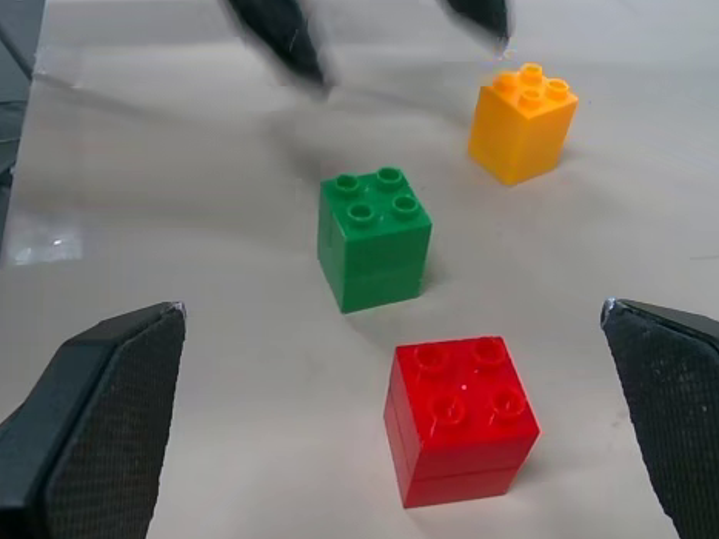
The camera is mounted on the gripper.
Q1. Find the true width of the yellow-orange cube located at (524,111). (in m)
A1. That'd be about 0.040 meters.

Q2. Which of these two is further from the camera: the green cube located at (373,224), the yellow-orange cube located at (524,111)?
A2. The yellow-orange cube is the farther one.

